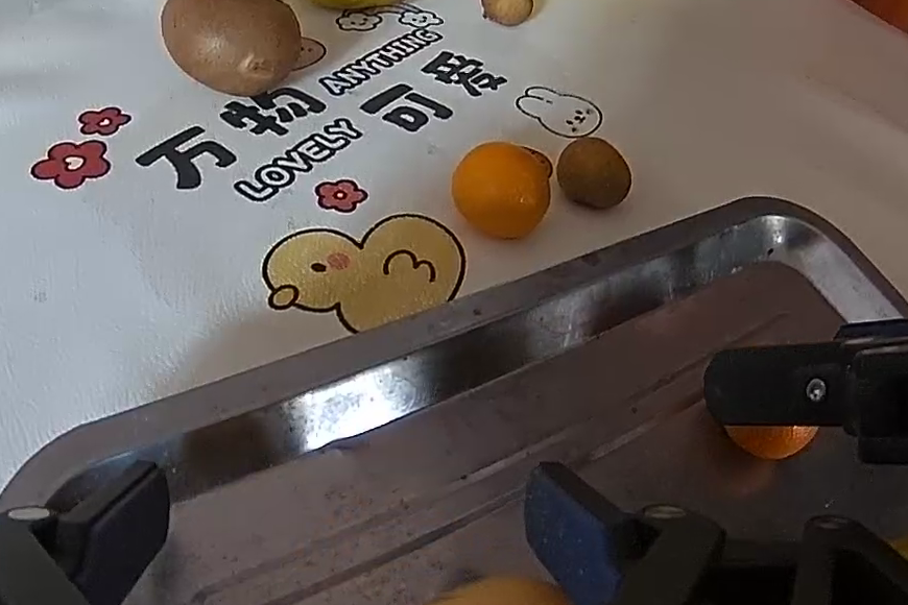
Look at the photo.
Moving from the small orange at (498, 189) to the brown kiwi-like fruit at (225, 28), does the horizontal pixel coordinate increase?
No.
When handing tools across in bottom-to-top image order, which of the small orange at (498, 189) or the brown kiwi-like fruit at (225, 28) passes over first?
The small orange.
